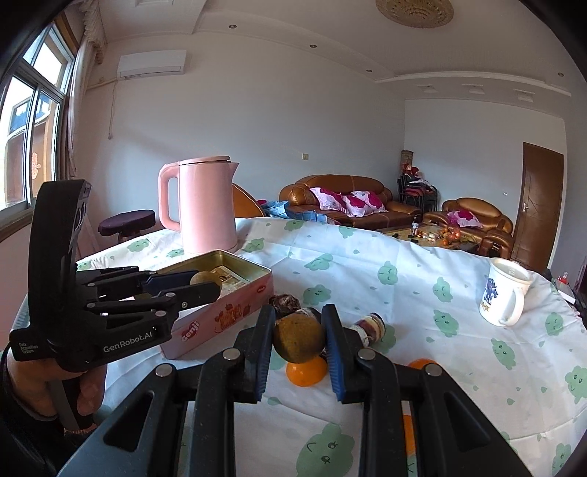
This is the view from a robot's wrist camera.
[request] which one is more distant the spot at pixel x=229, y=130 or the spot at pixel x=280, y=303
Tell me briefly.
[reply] The spot at pixel x=229, y=130, it's more distant.
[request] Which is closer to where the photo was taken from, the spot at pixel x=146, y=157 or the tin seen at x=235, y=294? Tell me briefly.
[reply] The tin seen at x=235, y=294 is closest.
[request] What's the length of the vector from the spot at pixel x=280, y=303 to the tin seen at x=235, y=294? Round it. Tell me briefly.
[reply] Around 6 cm, point to point.
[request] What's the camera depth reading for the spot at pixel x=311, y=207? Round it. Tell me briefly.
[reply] Depth: 248 cm.
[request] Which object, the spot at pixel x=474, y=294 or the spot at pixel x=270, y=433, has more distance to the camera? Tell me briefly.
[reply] the spot at pixel x=474, y=294
